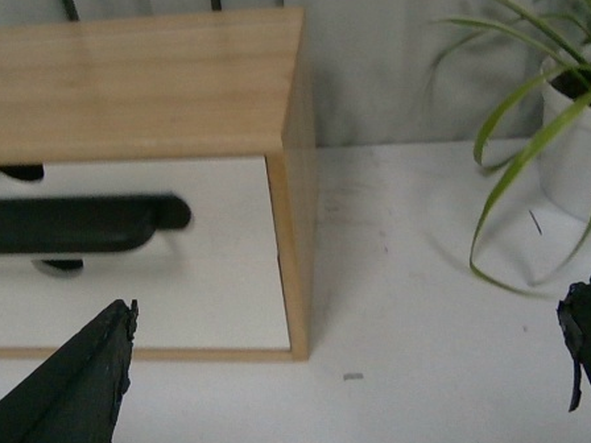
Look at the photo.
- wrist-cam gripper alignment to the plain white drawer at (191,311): left: 0.08 m, down: 0.22 m
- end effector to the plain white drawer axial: 0.23 m
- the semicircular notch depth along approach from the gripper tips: 0.22 m
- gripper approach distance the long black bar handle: 0.20 m
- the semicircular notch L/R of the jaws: left
